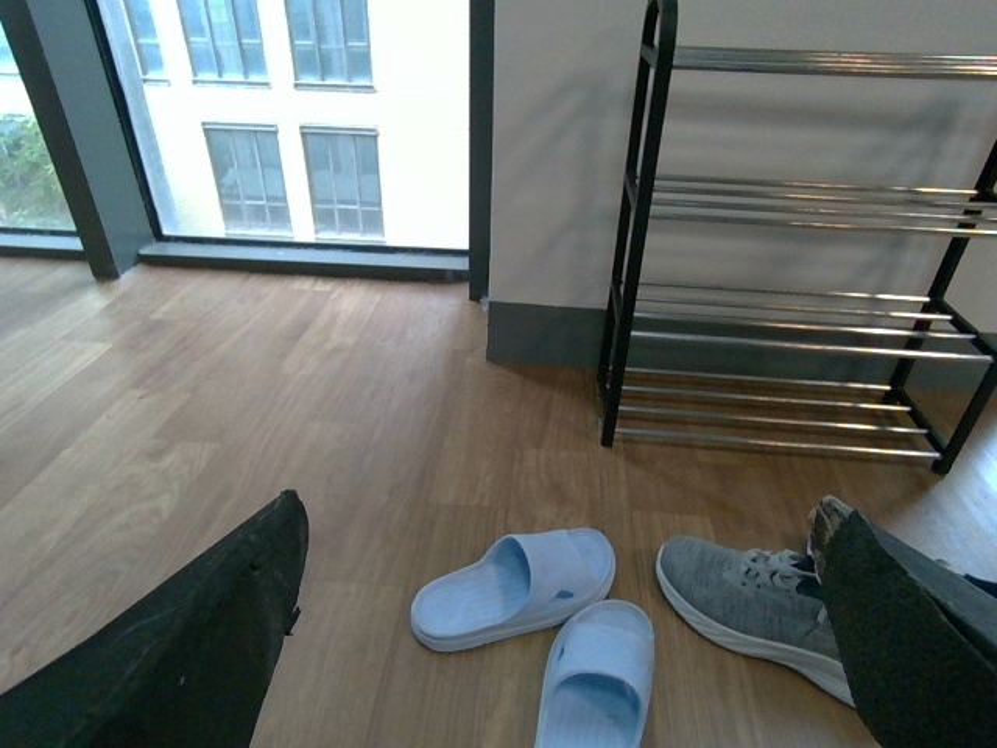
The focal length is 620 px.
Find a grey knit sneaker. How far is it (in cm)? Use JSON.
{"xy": [753, 600], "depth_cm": 63.0}
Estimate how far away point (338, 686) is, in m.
0.592
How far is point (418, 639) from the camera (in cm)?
63.0
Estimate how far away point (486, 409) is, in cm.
96.2
